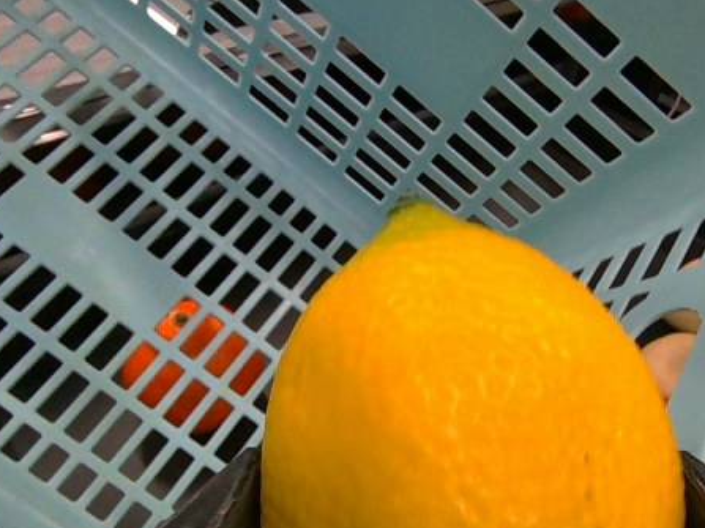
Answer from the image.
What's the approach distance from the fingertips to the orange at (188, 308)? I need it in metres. 0.193 m
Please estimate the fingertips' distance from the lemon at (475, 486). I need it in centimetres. 2.9 cm
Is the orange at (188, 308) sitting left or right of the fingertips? Left
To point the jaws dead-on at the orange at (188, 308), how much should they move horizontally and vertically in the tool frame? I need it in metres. Left by 0.115 m / down by 0.072 m
